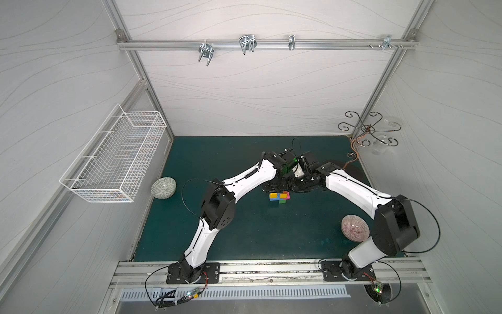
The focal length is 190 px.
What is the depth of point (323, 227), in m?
0.839
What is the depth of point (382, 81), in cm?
95.9
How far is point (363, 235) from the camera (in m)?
0.824
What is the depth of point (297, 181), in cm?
78.8
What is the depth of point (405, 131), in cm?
85.2
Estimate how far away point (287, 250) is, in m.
0.800
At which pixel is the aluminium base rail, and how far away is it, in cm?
(413, 271), 76.3 cm
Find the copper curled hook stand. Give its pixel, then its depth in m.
(365, 130), 0.825 m
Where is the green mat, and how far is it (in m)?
(327, 224), 0.842 m
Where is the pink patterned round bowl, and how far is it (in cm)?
(355, 228), 84.7 cm
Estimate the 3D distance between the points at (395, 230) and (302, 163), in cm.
33.6
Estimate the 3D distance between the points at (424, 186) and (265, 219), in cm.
65.8
